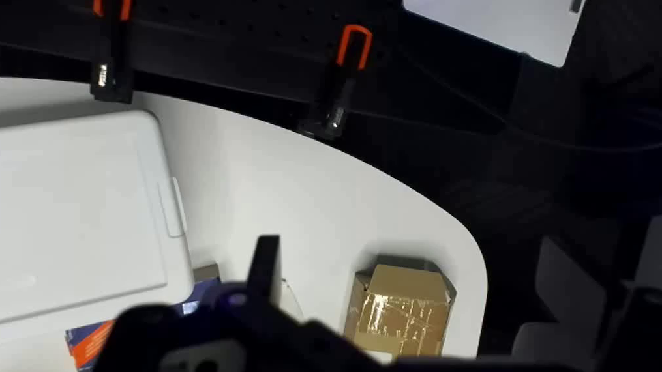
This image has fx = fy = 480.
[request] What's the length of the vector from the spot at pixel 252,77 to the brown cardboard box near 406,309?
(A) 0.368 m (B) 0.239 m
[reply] A
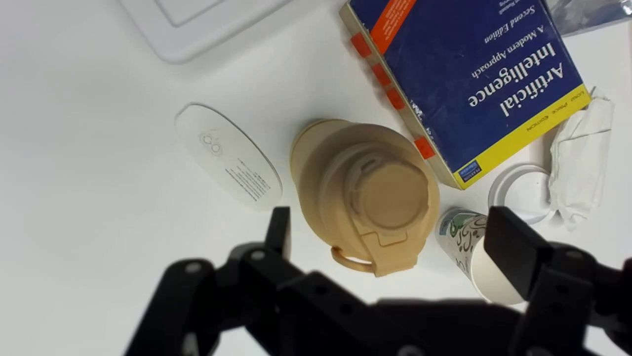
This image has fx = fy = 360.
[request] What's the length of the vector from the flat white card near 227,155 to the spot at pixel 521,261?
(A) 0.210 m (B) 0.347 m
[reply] B
